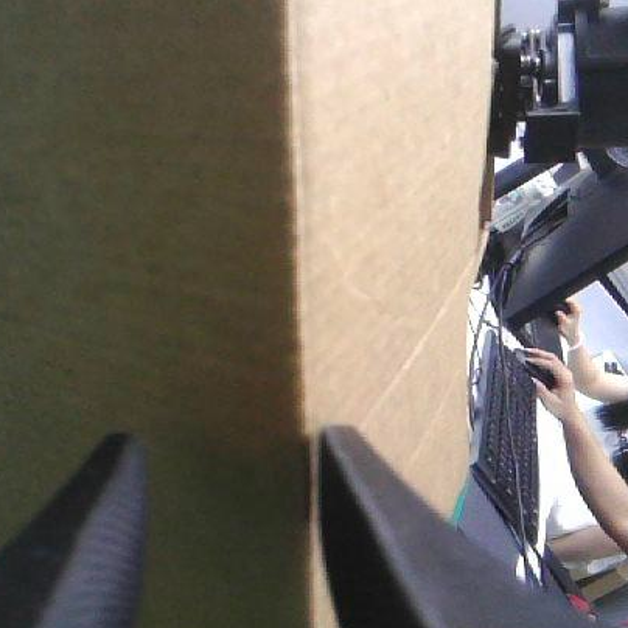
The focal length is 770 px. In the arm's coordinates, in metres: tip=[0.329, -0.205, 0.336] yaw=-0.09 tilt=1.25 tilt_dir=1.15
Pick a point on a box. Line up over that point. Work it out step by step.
Box: at (176, 181)
Where the gripper would land: (234, 485)
Gap right in the image ≈ -0.033 m
Gap up in the image ≈ 0.027 m
Image right, in the arm's axes = (cos(yaw), sin(yaw)) = (cos(-0.09), sin(-0.09)) = (0.996, -0.090)
Image up, in the arm's axes = (-sin(yaw), cos(yaw)) = (0.090, 0.996)
Move = gap right * image right + gap up * image up = -0.033 * (0.996, -0.090) + 0.027 * (0.090, 0.996) = (-0.030, 0.030) m
Target = tip + move = (0.329, -0.205) + (-0.030, 0.030) = (0.299, -0.175) m
Length of the move = sqrt((-0.030)^2 + 0.030^2) = 0.042 m
Lined up already (within 0.02 m)? 0.042 >= 0.02, so no
